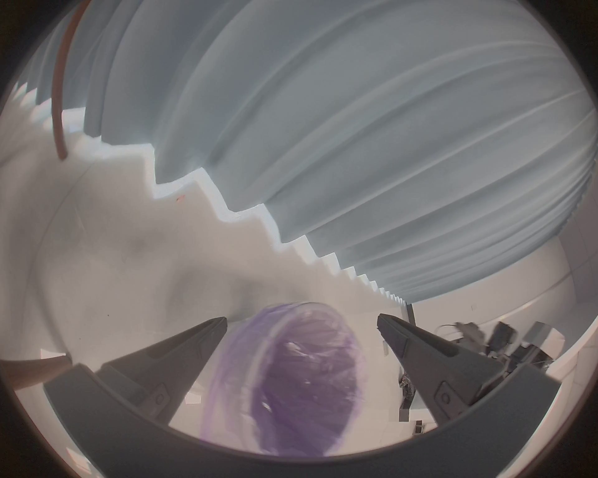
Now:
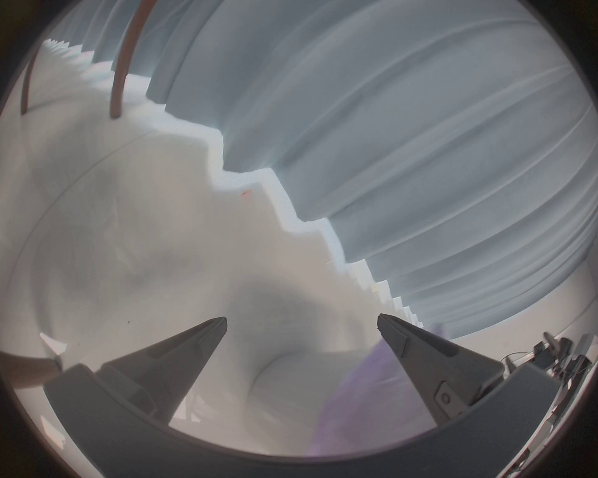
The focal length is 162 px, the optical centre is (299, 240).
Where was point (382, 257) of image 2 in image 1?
[320, 234]
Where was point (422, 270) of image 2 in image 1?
[366, 243]
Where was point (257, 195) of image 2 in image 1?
[191, 196]
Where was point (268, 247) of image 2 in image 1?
[201, 241]
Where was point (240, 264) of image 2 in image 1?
[178, 259]
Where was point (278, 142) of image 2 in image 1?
[198, 148]
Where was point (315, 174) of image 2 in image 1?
[237, 170]
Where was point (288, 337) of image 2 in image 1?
[224, 311]
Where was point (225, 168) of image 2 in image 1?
[157, 182]
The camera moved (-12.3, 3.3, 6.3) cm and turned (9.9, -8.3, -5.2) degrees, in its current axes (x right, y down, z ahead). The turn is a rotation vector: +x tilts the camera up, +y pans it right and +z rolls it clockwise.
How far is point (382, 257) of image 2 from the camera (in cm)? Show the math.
In image 1: (320, 234)
Lens distortion: too large to triangulate
Depth by eye ≈ 52.0 cm
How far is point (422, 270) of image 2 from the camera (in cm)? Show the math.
In image 1: (366, 243)
Lens distortion: too large to triangulate
Depth by eye ≈ 55.7 cm
